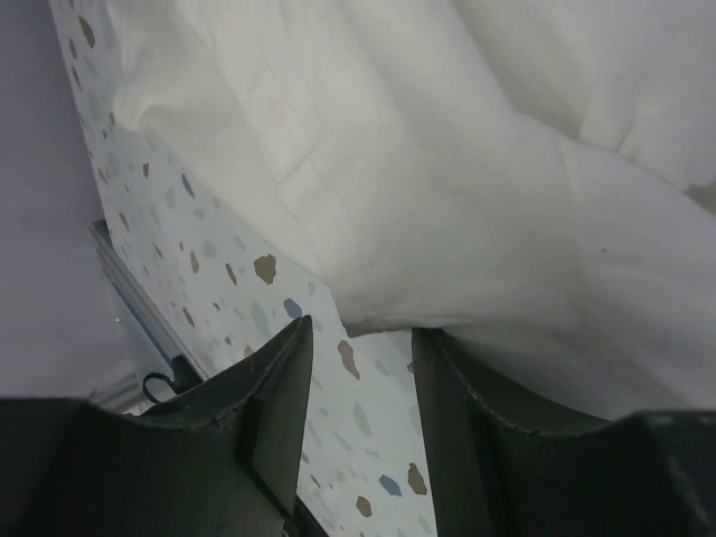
[request] Give me the direct distance from the point at (370, 375) to the point at (508, 380).
Options: 10.6 cm | 5.3 cm
[reply] 10.6 cm
[request] Give me the direct distance from the point at (294, 337) to the point at (398, 54).
Options: 3.8 cm | 7.4 cm
[reply] 7.4 cm
[request] Give me the direct distance from the point at (246, 24) to the point at (448, 39).
Options: 8.2 cm | 14.2 cm
[reply] 8.2 cm
